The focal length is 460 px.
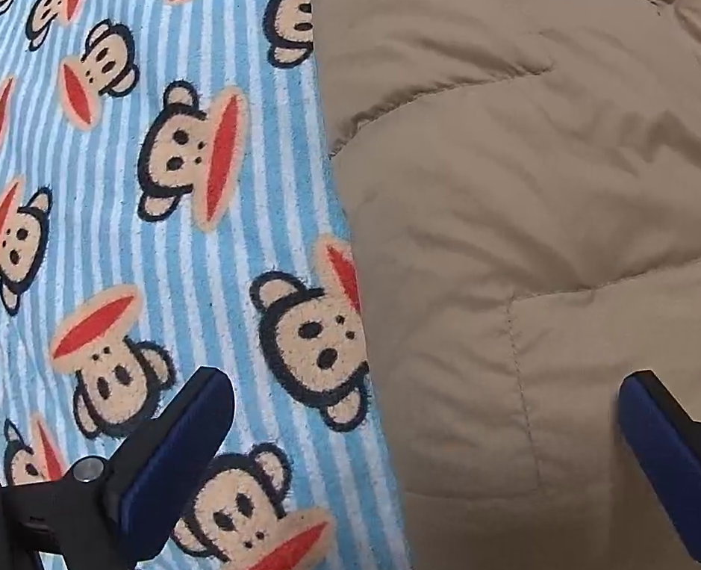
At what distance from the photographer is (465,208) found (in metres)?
0.13

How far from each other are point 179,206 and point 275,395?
111 millimetres

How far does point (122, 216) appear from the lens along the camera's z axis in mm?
237

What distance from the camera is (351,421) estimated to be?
0.698 feet

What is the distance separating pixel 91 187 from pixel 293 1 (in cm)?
17.1

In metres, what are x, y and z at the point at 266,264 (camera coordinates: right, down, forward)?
(-0.042, -0.010, 0.228)

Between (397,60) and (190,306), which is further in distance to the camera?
(190,306)

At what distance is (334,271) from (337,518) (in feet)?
0.40

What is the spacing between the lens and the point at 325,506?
8.03 inches

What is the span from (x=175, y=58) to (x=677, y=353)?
11.81 inches

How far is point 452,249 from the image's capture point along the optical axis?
0.14 m

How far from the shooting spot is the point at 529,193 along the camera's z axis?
0.13 meters

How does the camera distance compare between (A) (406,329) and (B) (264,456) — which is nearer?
(A) (406,329)

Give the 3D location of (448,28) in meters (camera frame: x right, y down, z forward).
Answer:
(0.032, -0.090, 0.141)

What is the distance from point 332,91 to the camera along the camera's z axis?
0.17 meters

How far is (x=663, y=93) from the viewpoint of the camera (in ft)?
0.39

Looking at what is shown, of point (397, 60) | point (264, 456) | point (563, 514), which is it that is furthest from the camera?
point (264, 456)

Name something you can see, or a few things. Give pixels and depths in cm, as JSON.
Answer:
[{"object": "puffy tan jacket", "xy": [567, 176], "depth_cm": 12.6}, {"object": "monkey blanket", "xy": [44, 146], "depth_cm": 25.2}]
